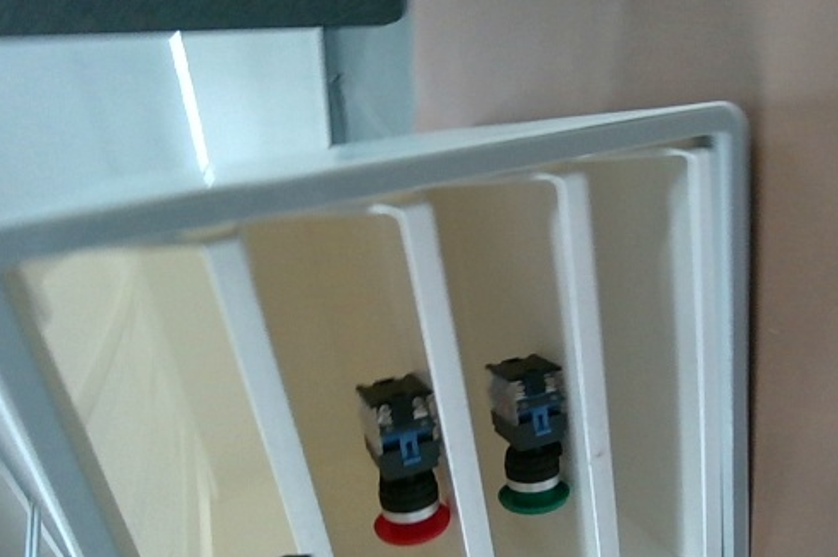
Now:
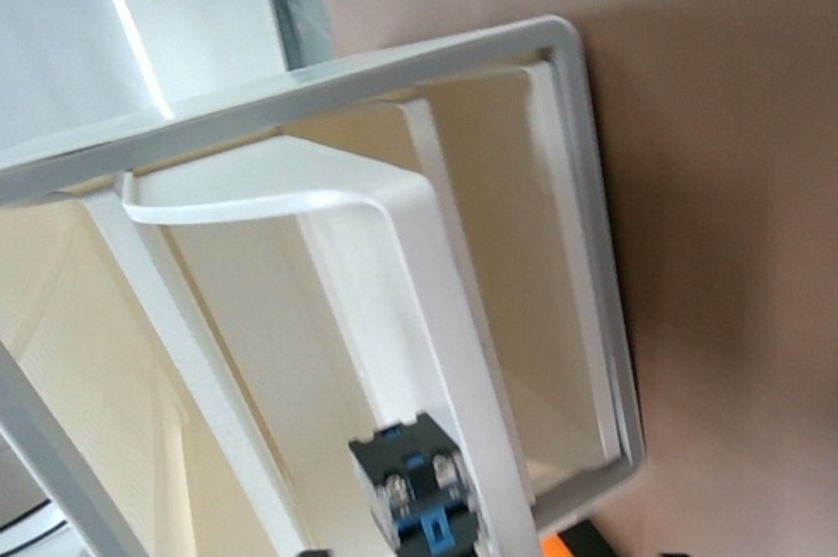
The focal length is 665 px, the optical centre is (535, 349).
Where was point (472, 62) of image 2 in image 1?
[638, 140]
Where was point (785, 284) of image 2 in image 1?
out of view
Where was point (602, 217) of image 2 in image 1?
[742, 322]
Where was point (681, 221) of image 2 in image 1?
out of view
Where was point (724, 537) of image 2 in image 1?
out of view
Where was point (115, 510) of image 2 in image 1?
out of view
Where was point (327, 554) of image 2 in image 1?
on the gripper
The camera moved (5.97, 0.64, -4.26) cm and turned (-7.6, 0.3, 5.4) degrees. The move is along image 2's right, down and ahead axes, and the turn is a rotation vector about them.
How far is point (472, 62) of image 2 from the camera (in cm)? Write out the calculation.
Same point in image 1: (638, 140)
Lens distortion: small
Corrected for the turn = (638, 140) rotated by (7.6, -0.3, -5.4) degrees = (614, 29)
Disparity in x = 614 - 472 = 142 px
Pixels from centre = 614 - 535 = 79 px
Depth = (focal length * move right - pixels from centre * move ahead) / disparity = (665 * 5.97 - 79 * (-4.26)) / 142 = (3970.05 - (-336.54)) / 142 = 4306.59 / 142 = 30.3 cm
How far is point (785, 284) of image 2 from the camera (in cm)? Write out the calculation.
Same point in image 1: out of view, so can't triangulate
Depth ~ 27.4 cm
